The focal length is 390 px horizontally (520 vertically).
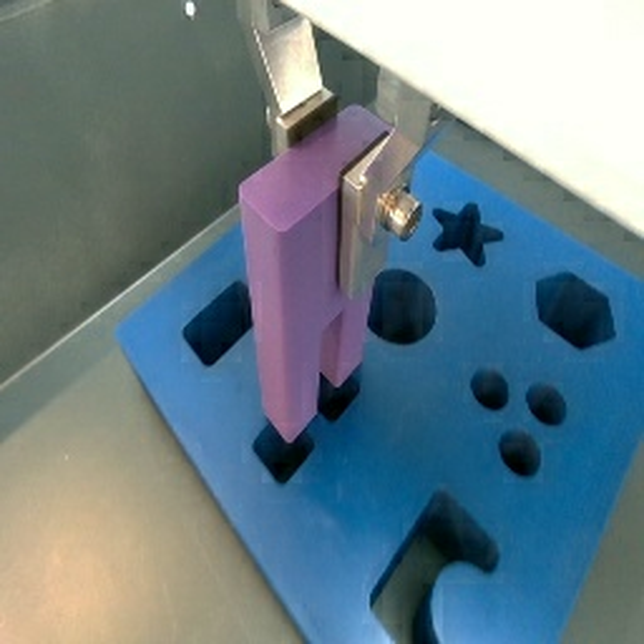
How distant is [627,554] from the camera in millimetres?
202

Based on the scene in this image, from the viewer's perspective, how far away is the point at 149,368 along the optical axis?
0.687ft

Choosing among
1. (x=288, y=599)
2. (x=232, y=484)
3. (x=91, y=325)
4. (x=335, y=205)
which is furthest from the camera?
(x=91, y=325)

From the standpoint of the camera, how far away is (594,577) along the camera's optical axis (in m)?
0.198

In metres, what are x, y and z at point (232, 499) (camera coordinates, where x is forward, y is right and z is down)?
(0.174, -0.036, 0.059)

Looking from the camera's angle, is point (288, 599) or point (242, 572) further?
point (242, 572)

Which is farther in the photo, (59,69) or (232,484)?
(59,69)

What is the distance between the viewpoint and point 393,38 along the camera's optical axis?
0.244 ft

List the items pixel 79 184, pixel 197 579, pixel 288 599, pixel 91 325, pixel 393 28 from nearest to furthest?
pixel 393 28
pixel 288 599
pixel 197 579
pixel 79 184
pixel 91 325

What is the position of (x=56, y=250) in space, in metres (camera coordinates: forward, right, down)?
(0.269, -0.179, -0.037)

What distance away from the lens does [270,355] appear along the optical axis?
15.3cm

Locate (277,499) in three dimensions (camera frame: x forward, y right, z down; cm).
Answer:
(17.3, -1.6, 5.9)

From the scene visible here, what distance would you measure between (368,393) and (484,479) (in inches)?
2.34

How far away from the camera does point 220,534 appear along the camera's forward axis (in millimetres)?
215

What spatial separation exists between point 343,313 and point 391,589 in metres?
0.115

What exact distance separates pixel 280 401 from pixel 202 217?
0.688ft

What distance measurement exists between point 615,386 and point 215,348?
0.718 feet

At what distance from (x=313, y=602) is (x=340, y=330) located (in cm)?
8.2

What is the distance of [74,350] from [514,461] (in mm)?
288

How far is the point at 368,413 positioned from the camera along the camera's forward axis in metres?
0.191

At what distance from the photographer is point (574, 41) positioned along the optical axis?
56mm

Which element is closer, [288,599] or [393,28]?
[393,28]

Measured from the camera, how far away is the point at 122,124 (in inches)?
10.79
